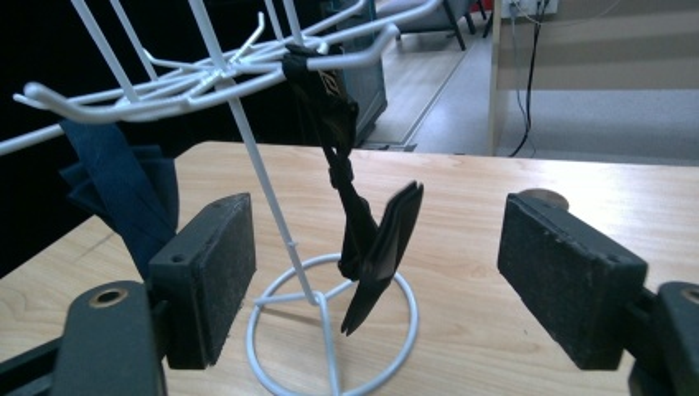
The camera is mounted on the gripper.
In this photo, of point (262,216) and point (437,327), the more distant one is point (262,216).
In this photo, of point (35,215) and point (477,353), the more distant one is point (35,215).
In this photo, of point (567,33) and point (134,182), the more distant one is point (567,33).
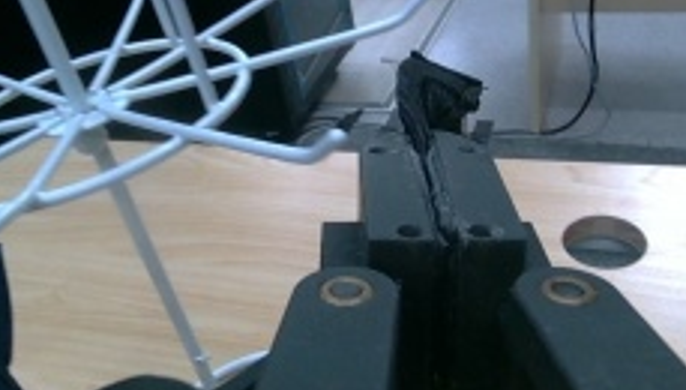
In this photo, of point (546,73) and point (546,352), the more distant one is point (546,73).
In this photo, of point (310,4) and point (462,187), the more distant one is point (310,4).
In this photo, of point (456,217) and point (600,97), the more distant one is point (600,97).
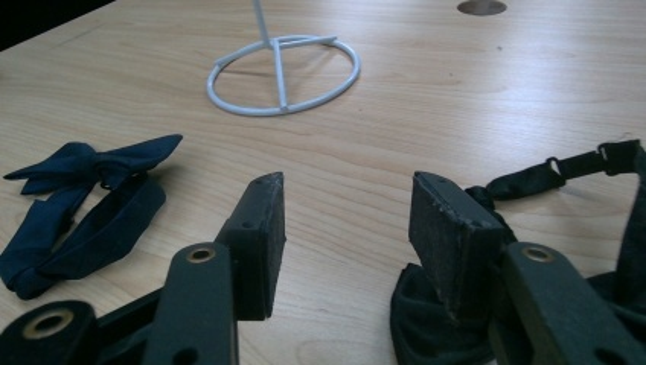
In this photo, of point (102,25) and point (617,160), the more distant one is point (102,25).
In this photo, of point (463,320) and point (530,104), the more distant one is point (530,104).
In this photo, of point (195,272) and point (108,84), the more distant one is point (108,84).
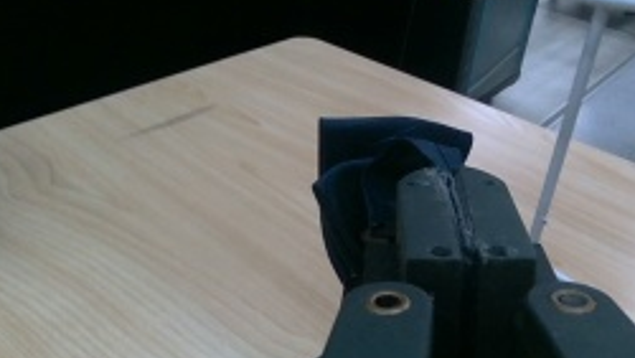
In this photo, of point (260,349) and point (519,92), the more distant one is point (519,92).
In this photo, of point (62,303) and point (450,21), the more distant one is point (450,21).
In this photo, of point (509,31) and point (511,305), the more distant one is point (509,31).
